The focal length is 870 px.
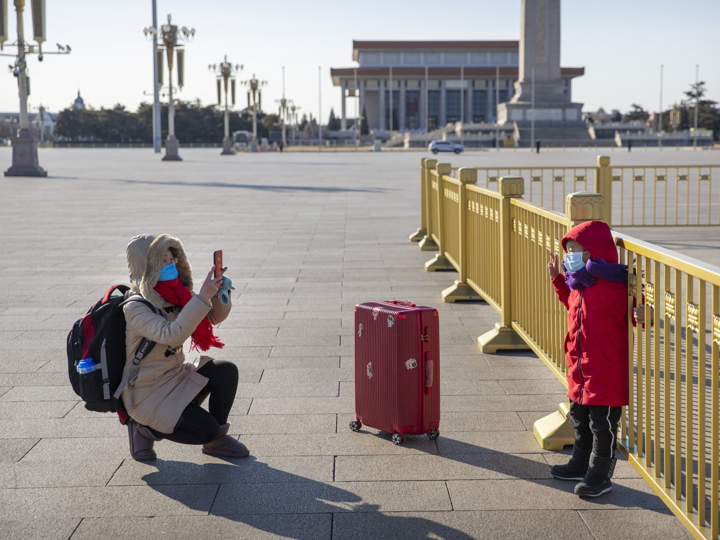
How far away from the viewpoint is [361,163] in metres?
48.7

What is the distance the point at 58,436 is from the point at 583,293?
286cm

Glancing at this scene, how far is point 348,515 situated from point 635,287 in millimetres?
1513

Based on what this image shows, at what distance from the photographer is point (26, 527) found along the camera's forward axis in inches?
140

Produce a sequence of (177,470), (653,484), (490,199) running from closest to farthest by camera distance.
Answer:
(653,484) → (177,470) → (490,199)

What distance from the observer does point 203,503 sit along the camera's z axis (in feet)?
12.4

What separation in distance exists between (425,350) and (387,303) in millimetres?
351

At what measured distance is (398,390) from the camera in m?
4.41

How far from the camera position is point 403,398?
4430 mm

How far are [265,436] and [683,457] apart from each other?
7.00 feet

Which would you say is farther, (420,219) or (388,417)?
(420,219)

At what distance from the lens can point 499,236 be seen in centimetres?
636

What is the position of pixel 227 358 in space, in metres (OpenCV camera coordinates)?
(-0.96, 0.64, 6.30)

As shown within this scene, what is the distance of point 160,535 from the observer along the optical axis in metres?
3.46

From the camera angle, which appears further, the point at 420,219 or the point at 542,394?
the point at 420,219

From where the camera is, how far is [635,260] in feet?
12.2

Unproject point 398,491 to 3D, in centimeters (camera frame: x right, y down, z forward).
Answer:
(17, 99, 388)

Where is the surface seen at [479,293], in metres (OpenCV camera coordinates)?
(1.05, 0.20, 7.64)

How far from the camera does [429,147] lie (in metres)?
75.0

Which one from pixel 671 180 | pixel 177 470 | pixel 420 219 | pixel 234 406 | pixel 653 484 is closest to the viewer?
pixel 653 484

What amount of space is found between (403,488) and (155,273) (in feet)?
4.86

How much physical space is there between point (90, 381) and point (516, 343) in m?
3.40

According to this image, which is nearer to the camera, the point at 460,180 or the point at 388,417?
the point at 388,417
